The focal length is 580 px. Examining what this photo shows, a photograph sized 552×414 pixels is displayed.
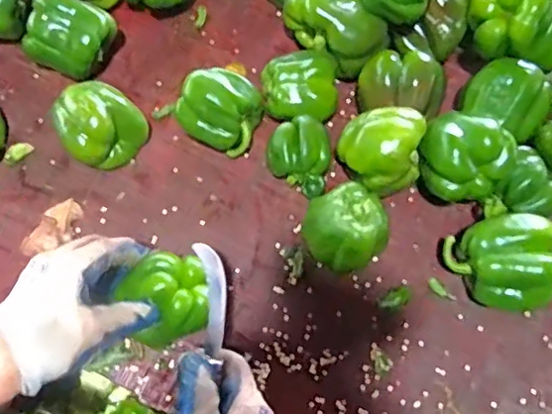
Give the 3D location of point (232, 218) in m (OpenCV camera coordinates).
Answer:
(-0.043, 0.011, 0.563)

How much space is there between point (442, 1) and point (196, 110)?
26.0 centimetres

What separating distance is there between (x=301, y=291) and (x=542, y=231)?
21.4cm

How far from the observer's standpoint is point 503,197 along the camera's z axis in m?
0.53

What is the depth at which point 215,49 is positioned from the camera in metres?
0.62

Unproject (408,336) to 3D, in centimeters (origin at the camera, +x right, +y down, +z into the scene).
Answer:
(12.1, 11.8, 53.6)

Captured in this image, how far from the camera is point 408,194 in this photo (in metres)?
0.57

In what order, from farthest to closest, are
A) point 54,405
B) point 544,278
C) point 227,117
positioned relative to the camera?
1. point 54,405
2. point 227,117
3. point 544,278

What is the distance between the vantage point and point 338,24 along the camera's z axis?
1.793ft

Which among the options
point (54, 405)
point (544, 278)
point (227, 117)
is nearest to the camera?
point (544, 278)

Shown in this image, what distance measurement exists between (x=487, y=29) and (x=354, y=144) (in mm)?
164

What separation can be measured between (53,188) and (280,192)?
223 millimetres

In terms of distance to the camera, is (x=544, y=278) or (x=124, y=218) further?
(x=124, y=218)

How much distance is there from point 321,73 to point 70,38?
0.786 ft

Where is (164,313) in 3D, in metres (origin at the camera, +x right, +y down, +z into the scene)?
(-0.090, 0.086, 0.463)

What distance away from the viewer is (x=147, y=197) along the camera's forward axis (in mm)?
562

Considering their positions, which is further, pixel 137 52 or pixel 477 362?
pixel 137 52

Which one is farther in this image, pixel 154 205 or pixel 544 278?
pixel 154 205

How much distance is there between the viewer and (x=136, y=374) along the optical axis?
0.51 m

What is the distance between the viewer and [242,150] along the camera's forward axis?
559 mm

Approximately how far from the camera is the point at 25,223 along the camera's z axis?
54.2cm

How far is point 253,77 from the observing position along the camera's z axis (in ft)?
2.00

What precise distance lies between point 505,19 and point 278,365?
14.60 inches
